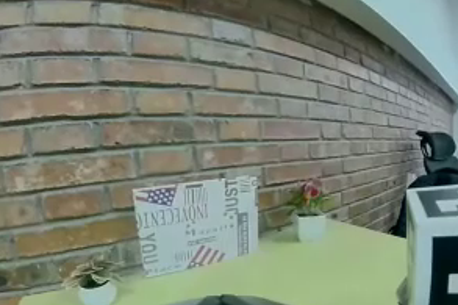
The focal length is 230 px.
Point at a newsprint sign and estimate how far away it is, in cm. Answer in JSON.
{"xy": [191, 226], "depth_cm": 45.0}
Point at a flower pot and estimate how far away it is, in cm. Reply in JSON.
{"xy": [311, 227], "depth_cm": 52.7}
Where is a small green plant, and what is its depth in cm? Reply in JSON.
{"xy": [93, 272], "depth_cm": 32.2}
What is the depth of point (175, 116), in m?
0.462
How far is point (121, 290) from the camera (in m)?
0.385
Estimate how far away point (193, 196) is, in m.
0.444
